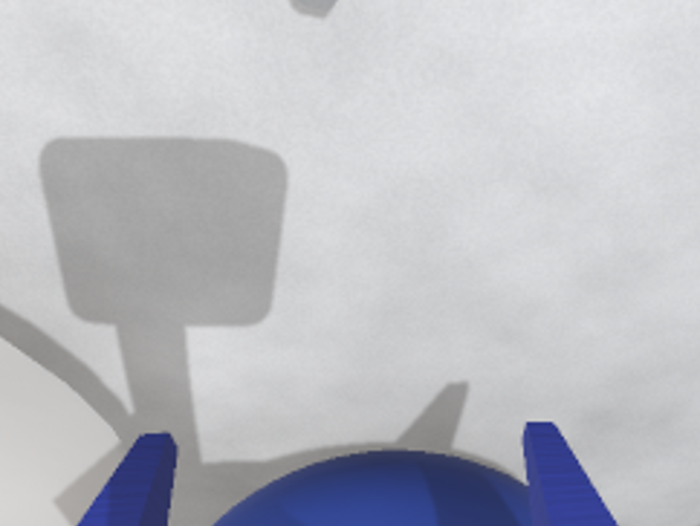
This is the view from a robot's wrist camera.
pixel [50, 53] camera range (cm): 11
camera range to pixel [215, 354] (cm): 17
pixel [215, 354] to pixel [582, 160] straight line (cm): 10
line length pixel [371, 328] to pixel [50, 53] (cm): 9
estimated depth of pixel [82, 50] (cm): 10
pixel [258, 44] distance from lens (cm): 10
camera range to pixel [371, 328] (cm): 16
